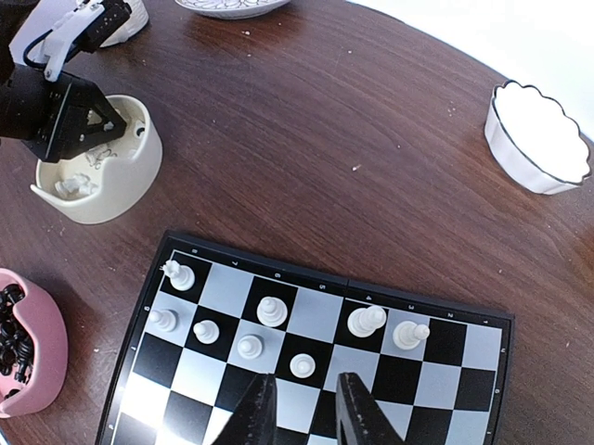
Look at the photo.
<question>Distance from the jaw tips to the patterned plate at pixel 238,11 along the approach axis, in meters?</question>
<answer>The patterned plate at pixel 238,11: 0.367 m.</answer>
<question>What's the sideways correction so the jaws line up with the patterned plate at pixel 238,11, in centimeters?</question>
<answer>Maybe 8.7 cm to the left.</answer>
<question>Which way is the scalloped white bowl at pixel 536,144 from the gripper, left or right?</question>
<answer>I'd say right.</answer>
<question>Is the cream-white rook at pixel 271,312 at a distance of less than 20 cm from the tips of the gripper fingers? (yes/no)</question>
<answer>yes</answer>
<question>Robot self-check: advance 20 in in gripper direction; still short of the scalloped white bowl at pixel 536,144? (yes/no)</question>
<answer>no</answer>
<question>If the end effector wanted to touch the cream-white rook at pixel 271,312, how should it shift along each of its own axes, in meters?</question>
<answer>You'd move 0.021 m to the left, 0.044 m down and 0.090 m forward.</answer>
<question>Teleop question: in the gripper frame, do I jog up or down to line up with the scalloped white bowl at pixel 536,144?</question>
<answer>It's up in the gripper's frame.</answer>
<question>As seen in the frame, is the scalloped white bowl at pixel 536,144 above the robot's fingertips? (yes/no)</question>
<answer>Yes.</answer>
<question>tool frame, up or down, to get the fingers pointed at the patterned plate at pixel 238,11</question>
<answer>To aim directly at the patterned plate at pixel 238,11, the end effector must shift, in its own frame, up.</answer>
